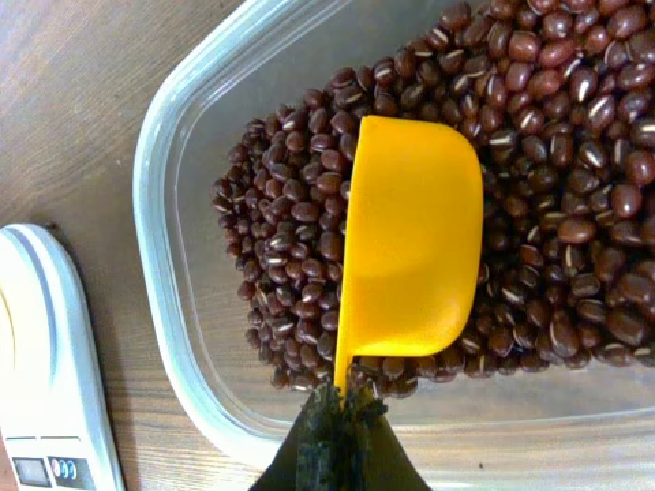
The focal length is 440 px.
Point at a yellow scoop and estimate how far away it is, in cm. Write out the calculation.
Pixel: (415, 210)
Edge pixels: (400, 355), (425, 124)
Size in pixels = sqrt((425 - 400)^2 + (355 - 124)^2) = 232 px
Real size: about 5.6 cm
Distance = focal length * real size / size in pixels = 440 * 5.6 / 232 = 10.6 cm
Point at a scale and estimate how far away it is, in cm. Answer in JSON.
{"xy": [52, 413], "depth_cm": 30.8}
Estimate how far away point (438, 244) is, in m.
0.10
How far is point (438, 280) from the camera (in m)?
0.10
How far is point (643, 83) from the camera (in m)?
0.09
